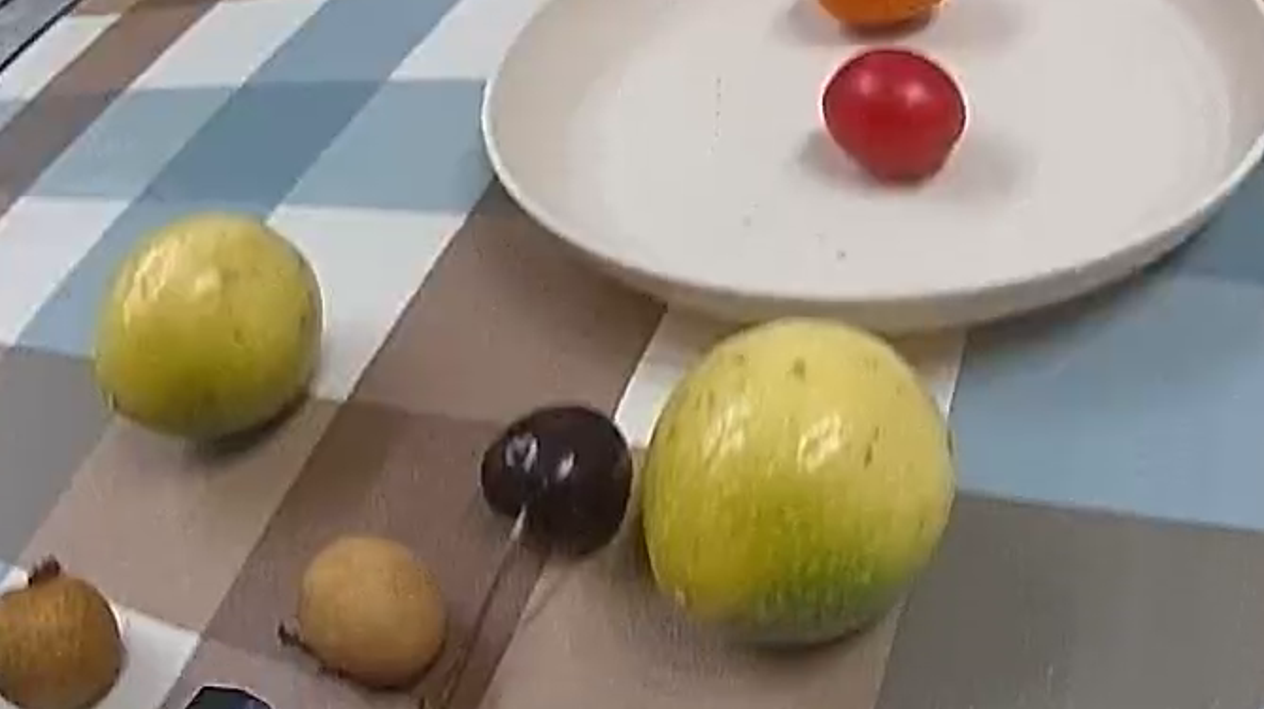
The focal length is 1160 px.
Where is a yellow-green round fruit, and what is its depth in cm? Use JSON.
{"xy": [802, 462], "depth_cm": 16.3}
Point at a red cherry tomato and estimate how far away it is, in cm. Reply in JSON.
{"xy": [897, 114], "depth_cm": 25.3}
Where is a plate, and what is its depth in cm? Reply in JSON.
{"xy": [1115, 63], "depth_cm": 29.1}
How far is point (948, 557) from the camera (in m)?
0.201
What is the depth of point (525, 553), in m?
0.214
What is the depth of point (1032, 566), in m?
0.197
